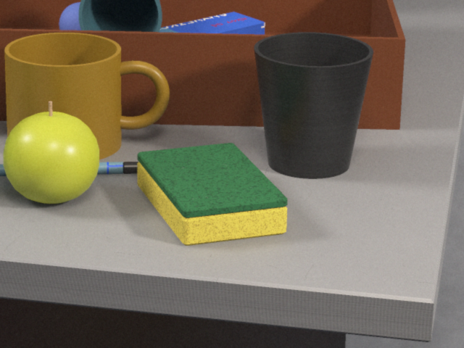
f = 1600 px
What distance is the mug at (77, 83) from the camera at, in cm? 116.8
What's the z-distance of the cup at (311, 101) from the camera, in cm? 114.0
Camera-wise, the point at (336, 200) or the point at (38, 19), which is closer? point at (336, 200)
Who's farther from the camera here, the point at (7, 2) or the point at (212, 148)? point at (7, 2)
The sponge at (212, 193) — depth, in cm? 107.2
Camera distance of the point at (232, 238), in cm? 106.3
